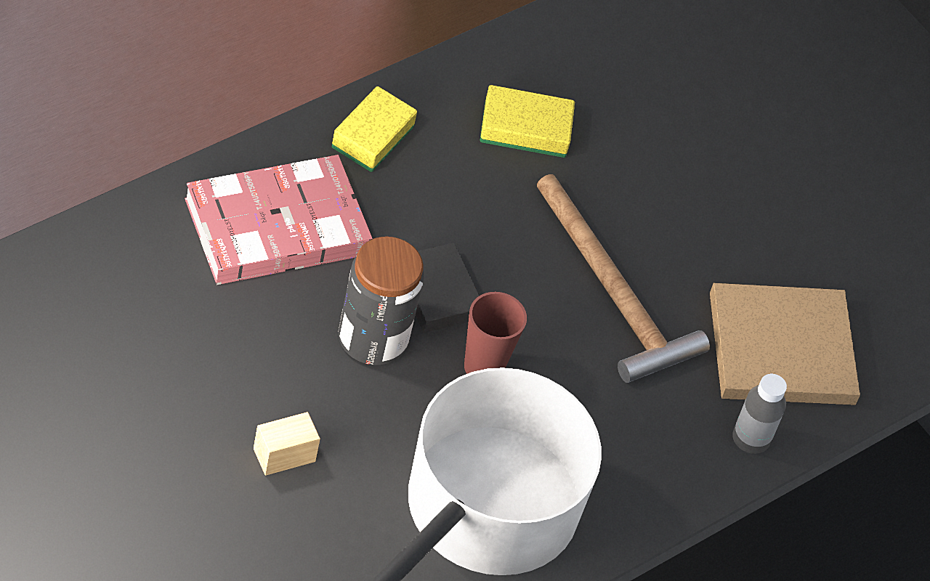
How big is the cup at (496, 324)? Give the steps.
True span ≈ 8.5 cm
Endpoints: (492, 367), (500, 292)
Apparent span = √((500 - 492)² + (367 - 292)²) = 75 px
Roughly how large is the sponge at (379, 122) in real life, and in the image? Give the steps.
True span ≈ 9.8 cm
Endpoints: (347, 157), (400, 100)
Apparent span = √((400 - 347)² + (157 - 100)²) = 78 px
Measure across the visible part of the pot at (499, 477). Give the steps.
True span ≈ 22.9 cm
Endpoints: (471, 570), (533, 372)
Apparent span = √((533 - 471)² + (570 - 372)²) = 207 px
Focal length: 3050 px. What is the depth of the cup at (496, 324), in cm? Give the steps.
Distance = focal length · true span / apparent span = 3050 · 8.5 / 75 = 345.7 cm
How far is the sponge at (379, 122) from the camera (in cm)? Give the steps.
Distance = focal length · true span / apparent span = 3050 · 9.8 / 78 = 383.2 cm
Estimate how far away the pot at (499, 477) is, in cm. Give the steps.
Distance = focal length · true span / apparent span = 3050 · 22.9 / 207 = 337.4 cm
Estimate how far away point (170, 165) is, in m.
3.606
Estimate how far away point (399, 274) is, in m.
3.378
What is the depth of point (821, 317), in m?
3.593
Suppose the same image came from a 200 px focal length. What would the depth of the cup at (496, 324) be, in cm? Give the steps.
Distance = focal length · true span / apparent span = 200 · 8.5 / 75 = 22.7 cm
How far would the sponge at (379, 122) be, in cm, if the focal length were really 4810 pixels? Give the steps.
Distance = focal length · true span / apparent span = 4810 · 9.8 / 78 = 604.3 cm
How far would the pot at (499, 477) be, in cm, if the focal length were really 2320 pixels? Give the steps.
Distance = focal length · true span / apparent span = 2320 · 22.9 / 207 = 256.7 cm
